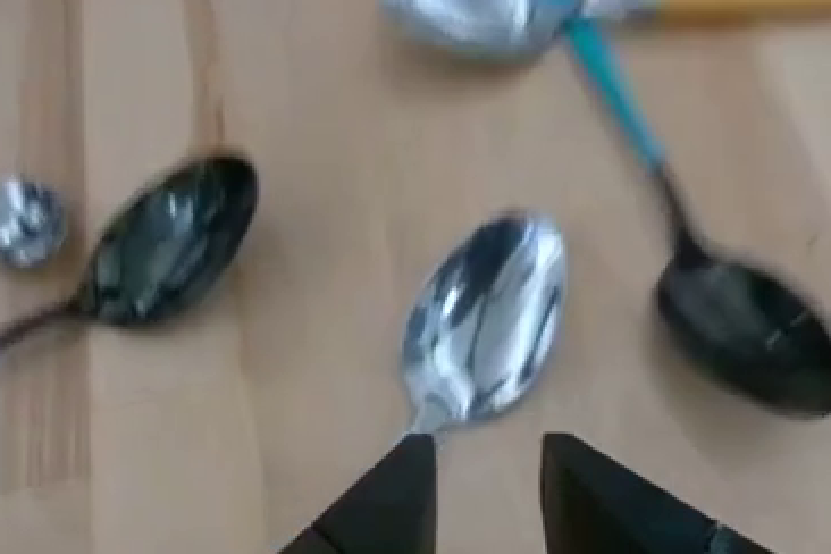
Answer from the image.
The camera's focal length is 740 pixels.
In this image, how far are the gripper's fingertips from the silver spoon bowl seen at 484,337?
0.092 m

